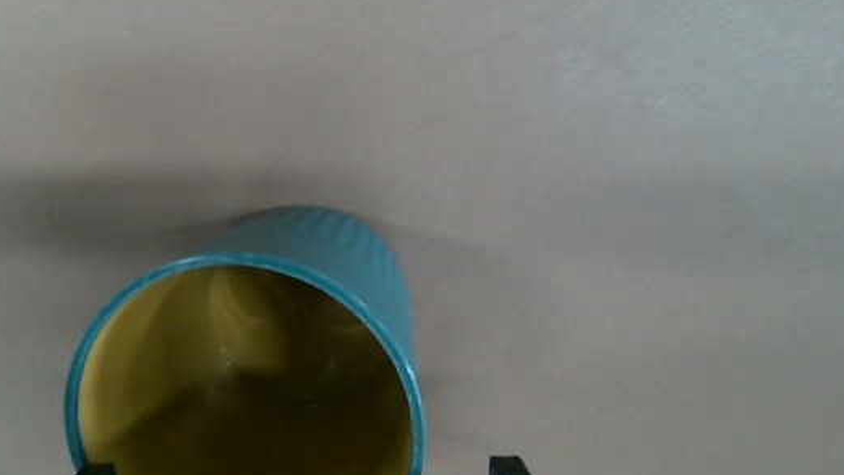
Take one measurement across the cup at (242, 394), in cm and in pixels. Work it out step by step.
Physical size: about 8.2 cm
Endpoints: (73, 363), (423, 429)
Apparent size = sqrt((423 - 73)^2 + (429 - 363)^2) = 356 px
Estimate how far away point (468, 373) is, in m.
0.229
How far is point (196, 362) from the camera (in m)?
0.207
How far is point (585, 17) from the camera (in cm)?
20.3
